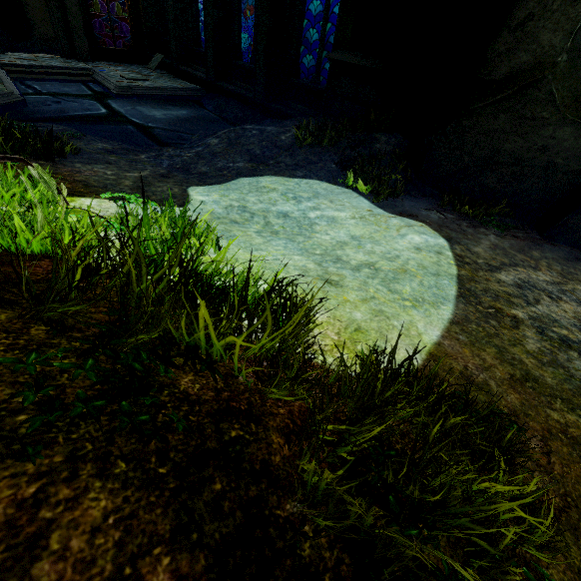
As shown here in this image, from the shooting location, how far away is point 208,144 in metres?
7.60

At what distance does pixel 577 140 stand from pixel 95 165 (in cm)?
754

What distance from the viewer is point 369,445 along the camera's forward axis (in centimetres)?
131

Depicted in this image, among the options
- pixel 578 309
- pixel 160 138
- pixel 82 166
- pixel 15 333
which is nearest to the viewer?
pixel 15 333

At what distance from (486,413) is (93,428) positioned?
187cm

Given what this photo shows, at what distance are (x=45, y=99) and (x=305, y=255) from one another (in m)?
11.0

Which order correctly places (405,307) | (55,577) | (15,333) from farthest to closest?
(405,307) → (15,333) → (55,577)

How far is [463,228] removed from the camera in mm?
5320

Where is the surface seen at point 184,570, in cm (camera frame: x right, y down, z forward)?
(-26, 68, 76)

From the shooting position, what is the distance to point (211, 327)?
123cm

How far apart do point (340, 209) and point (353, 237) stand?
3.20 feet

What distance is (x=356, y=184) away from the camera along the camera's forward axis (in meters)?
5.97

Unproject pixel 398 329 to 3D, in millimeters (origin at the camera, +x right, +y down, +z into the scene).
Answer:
(884, 323, 2584)

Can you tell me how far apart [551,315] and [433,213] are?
2753 mm

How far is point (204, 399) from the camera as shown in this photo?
1.20m

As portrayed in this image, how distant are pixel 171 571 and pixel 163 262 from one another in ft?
4.96

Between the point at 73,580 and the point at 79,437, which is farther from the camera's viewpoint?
the point at 79,437

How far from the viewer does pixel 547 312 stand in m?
3.52

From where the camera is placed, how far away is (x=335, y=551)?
99cm

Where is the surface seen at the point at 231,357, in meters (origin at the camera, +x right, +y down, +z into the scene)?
(-0.27, 0.31, 1.45)

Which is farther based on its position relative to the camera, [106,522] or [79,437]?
[79,437]

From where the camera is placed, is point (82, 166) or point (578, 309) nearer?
point (578, 309)

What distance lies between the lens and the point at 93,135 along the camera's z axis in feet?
25.9
